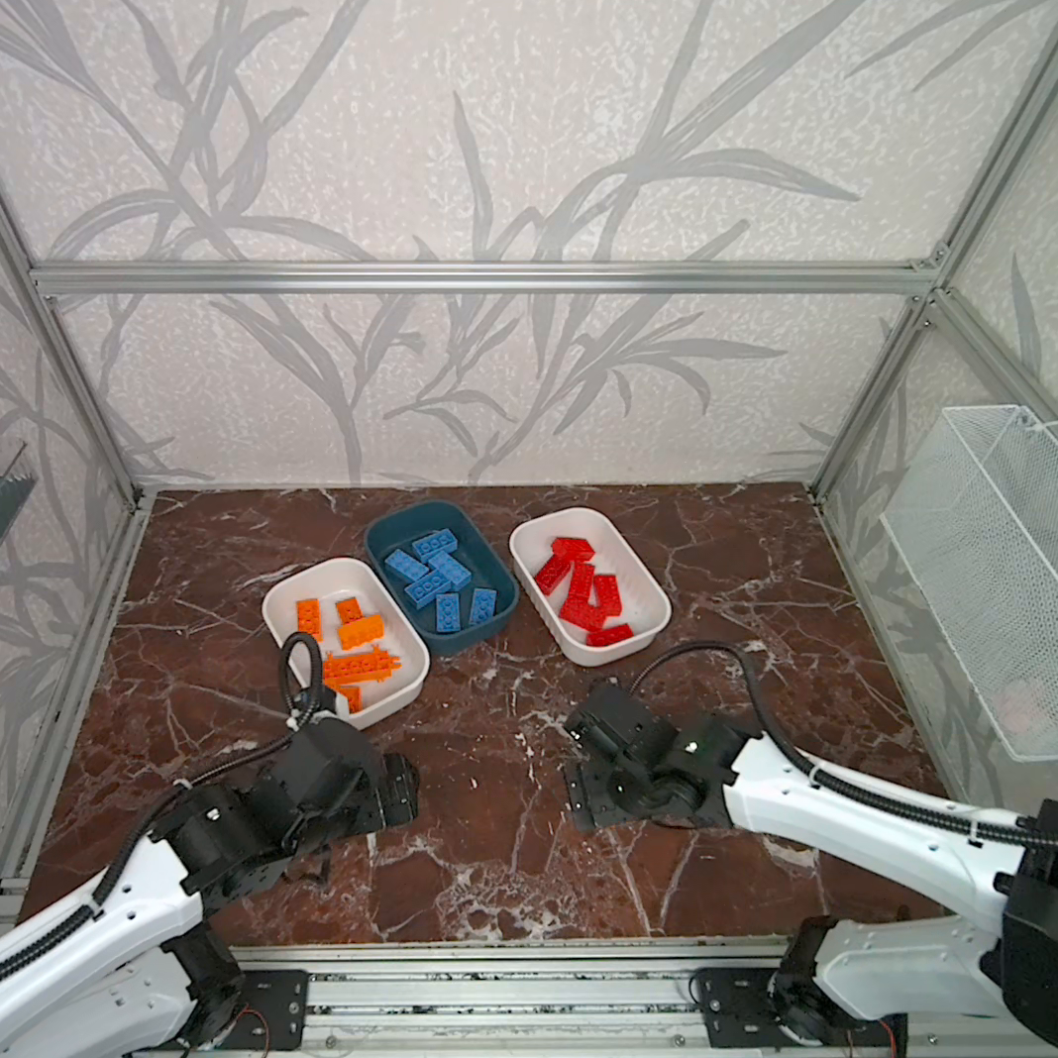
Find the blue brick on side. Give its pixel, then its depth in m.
(434, 544), 1.125 m
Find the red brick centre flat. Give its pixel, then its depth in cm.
(597, 631), 103.7 cm
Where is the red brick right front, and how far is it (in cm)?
(551, 574), 108.3 cm
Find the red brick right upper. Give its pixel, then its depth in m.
(608, 597), 1.075 m
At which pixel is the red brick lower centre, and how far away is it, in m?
(579, 608), 1.058 m
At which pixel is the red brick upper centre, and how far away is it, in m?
(569, 556), 1.102 m
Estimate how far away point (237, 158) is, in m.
0.865
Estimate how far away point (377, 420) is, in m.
1.171
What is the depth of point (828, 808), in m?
0.506
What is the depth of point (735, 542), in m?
1.171
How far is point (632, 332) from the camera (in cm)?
105.9
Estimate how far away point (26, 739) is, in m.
0.981
